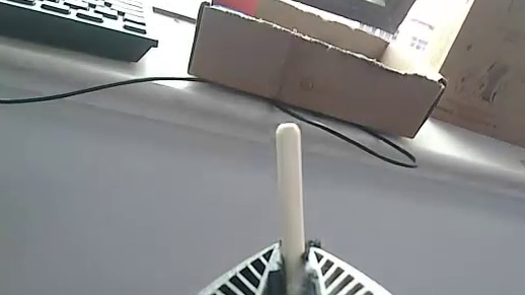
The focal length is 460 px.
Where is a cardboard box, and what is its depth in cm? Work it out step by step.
Position in the image: (248, 54)
Opposite edges: (196, 35), (433, 105)
Apparent size = √((433 − 196)² + (105 − 35)²) = 247 px
Actual size ≈ 18.1 cm
Distance from the camera = focal length × actual size ÷ apparent size = 460 × 18.1 ÷ 247 = 33.7 cm
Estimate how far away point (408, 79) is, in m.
0.337
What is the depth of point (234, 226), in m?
0.422
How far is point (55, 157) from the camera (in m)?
0.355
